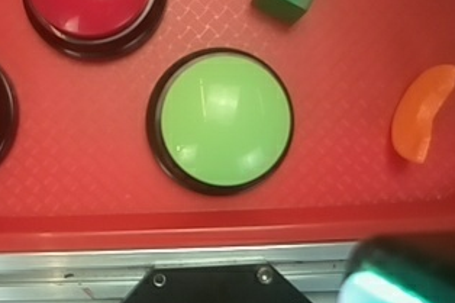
camera-to-slice at column 425, row 113 distance: 27.5 centimeters
the slice at column 425, row 113 width across: 2.2 centimeters
the slice at column 425, row 113 length: 5.8 centimeters
